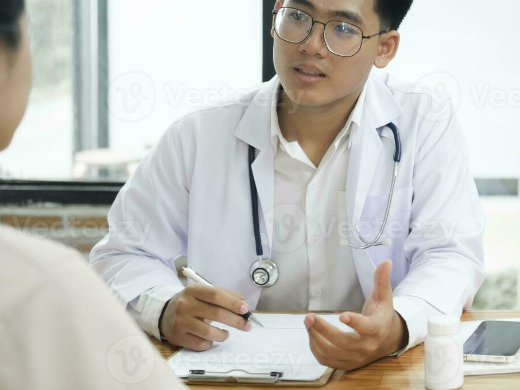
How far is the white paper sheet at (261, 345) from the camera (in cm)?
253.4
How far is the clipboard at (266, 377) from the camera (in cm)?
247.0
